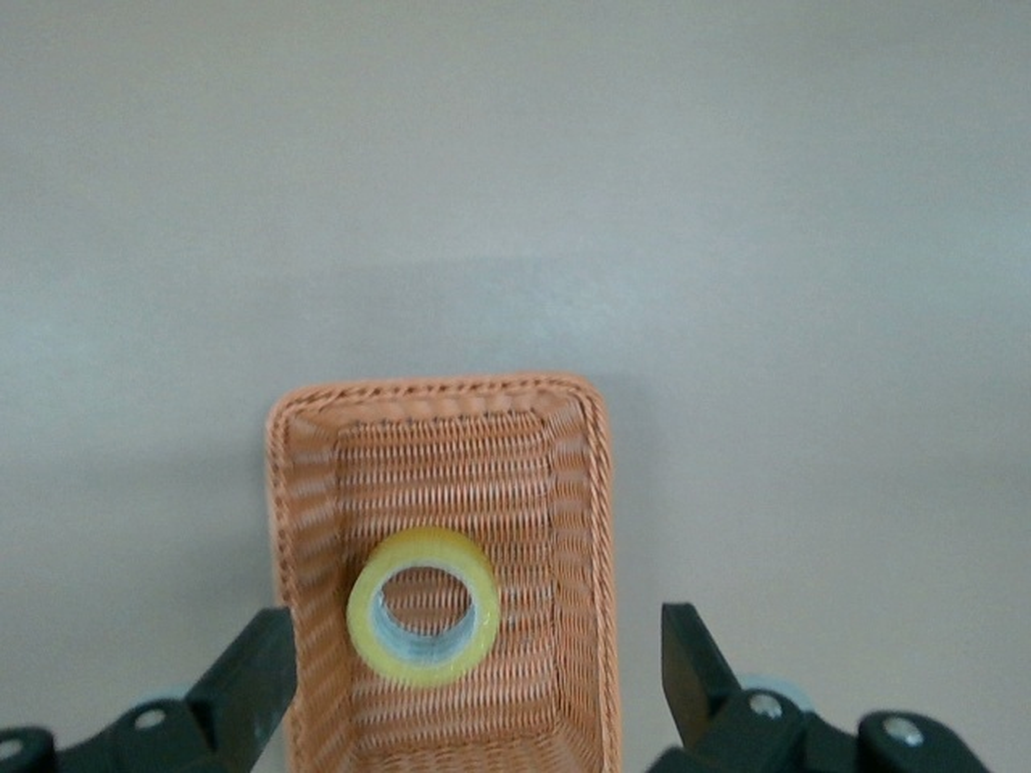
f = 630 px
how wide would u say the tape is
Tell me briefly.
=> I'd put it at 0.110 m.
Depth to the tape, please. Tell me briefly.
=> The camera is 0.469 m from the tape.
